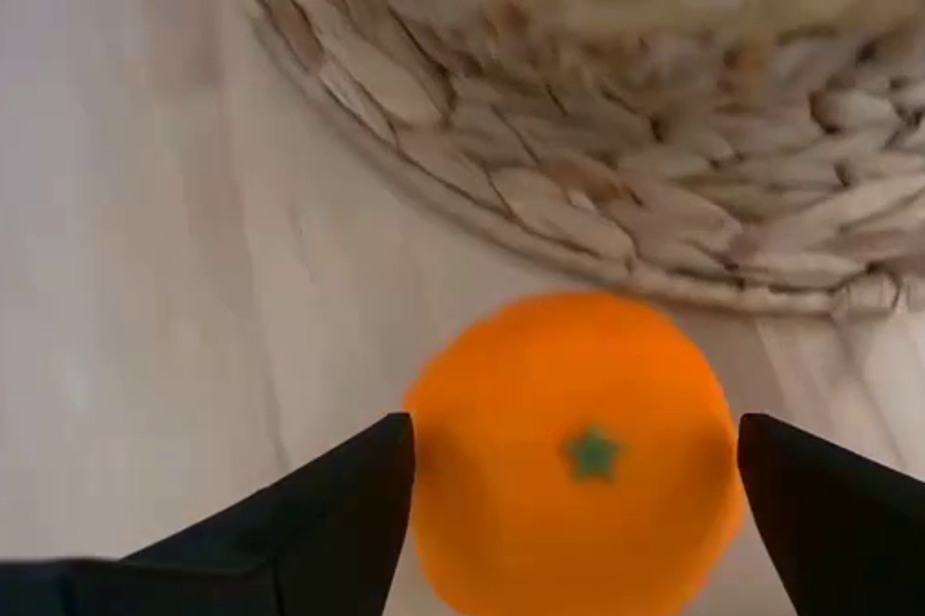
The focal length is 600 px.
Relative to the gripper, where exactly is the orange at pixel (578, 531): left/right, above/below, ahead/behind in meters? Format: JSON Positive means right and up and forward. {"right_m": -0.003, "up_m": -0.010, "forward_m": -0.014}
